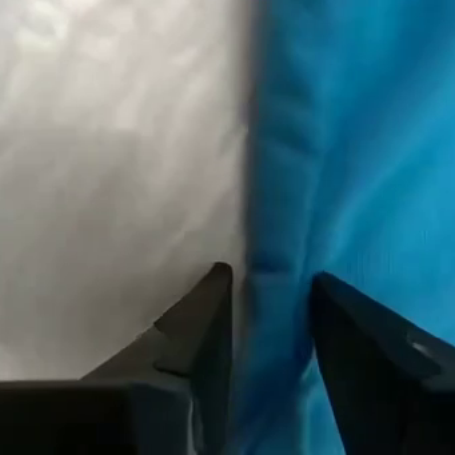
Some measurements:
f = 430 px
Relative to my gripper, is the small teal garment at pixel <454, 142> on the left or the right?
right

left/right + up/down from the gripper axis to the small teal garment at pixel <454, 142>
right: 4.9 cm and up: 3.6 cm

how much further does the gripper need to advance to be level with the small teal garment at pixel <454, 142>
approximately 1.7 cm

